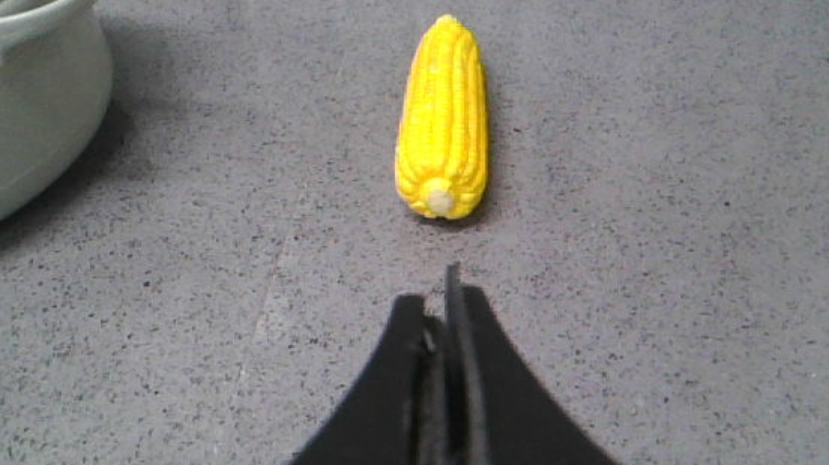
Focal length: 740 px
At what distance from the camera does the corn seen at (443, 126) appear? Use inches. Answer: Around 15.3 in.
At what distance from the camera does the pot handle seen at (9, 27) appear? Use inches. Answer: Around 13.1 in.
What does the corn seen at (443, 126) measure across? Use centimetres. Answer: About 4.9 cm.
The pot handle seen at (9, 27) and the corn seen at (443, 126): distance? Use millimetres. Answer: Around 207 mm, point to point.
